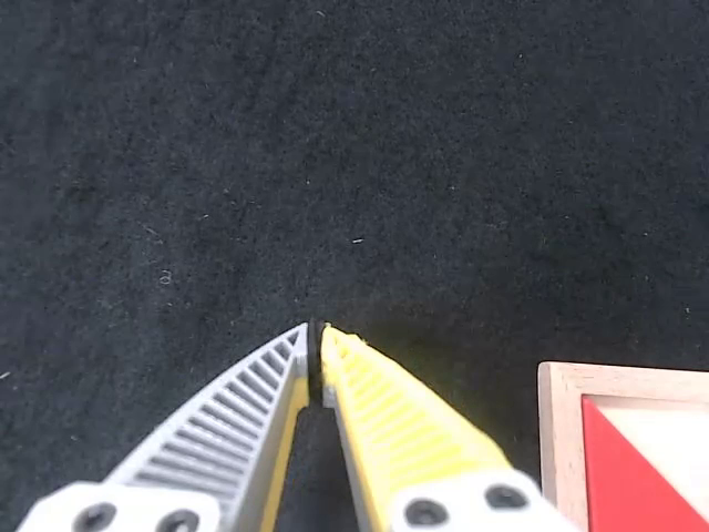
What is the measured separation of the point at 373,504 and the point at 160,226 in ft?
0.407

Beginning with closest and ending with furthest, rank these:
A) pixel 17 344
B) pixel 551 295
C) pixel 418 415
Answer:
pixel 418 415, pixel 17 344, pixel 551 295

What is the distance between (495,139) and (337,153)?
62 millimetres

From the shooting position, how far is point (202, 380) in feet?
0.527

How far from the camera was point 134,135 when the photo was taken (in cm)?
18.1

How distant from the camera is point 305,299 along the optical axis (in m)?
0.171

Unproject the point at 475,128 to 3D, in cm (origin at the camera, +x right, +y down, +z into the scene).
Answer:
(5.1, -5.1, 19.5)

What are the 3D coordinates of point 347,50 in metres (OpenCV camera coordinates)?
(0.002, -0.082, 0.198)

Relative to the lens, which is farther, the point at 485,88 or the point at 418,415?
the point at 485,88

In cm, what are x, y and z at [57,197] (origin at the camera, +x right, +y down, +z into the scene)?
(-9.7, -2.1, 17.2)

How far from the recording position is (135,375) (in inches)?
6.28

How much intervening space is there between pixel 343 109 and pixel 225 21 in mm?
58

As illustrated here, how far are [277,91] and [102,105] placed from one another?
0.063 m

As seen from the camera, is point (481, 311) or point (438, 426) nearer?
point (438, 426)

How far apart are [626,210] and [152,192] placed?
175mm

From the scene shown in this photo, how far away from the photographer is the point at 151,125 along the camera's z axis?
7.18 inches

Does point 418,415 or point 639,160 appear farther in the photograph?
point 639,160

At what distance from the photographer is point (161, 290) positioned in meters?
0.167

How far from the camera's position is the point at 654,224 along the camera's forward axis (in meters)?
0.192

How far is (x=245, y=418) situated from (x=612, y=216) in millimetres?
158

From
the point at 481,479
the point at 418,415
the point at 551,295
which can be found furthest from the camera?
the point at 551,295

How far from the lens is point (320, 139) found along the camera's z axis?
188mm

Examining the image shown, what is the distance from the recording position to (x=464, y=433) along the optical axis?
0.094 metres
